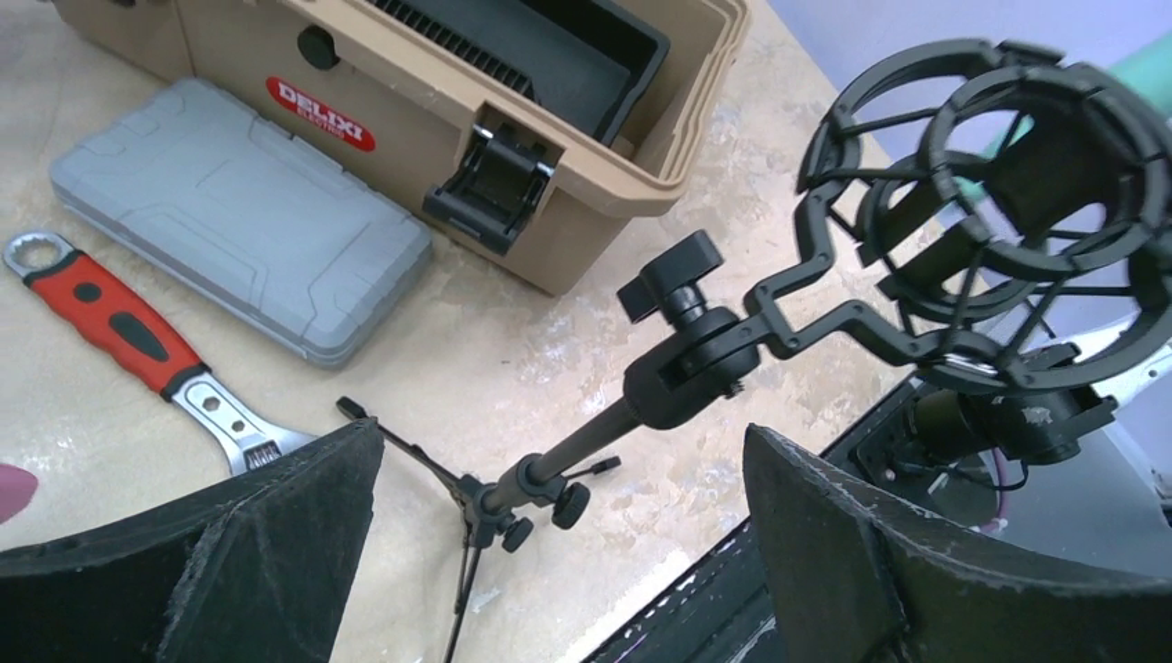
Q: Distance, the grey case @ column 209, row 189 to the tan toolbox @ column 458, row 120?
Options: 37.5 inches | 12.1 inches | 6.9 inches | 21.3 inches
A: 6.9 inches
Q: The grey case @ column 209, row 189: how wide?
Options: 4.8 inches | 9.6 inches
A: 4.8 inches
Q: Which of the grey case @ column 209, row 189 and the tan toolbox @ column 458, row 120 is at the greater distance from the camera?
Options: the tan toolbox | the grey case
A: the grey case
